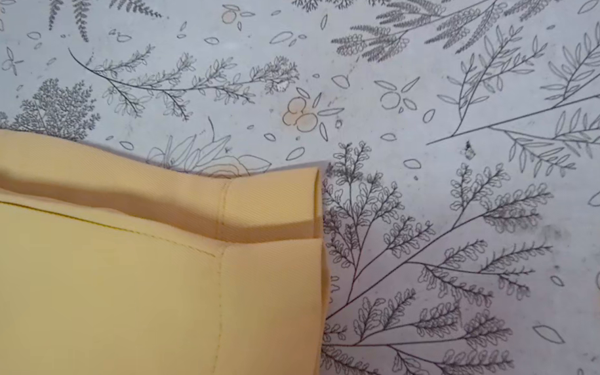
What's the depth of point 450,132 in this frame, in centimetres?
17.9

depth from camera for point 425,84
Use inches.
7.5

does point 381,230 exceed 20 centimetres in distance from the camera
no

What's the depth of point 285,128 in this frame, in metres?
0.203

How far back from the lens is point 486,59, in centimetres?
18.7

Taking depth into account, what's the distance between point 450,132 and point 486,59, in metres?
0.034

